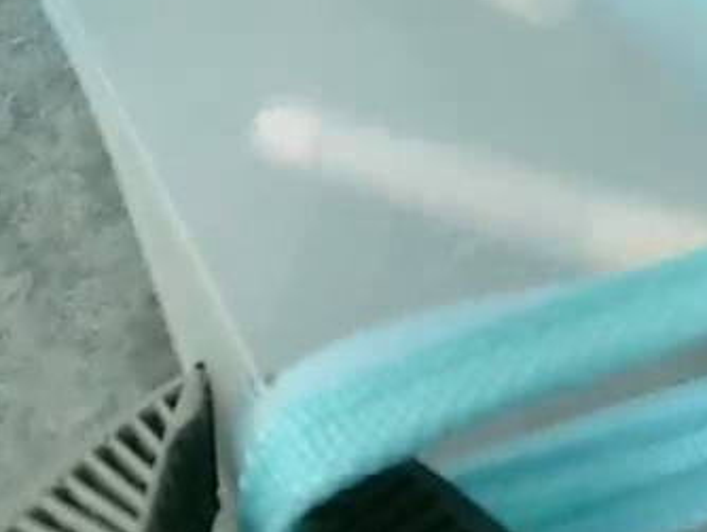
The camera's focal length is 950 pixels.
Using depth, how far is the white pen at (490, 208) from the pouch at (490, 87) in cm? 3.2
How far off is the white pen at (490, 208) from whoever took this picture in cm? 19.8
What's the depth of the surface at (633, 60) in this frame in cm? 21.5
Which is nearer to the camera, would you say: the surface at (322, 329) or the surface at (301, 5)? surface at (322, 329)
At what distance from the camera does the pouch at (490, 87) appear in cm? 21.4
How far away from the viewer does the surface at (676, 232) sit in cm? 19.4
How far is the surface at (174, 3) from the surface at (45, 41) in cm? 3.9
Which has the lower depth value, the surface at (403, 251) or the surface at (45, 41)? surface at (403, 251)
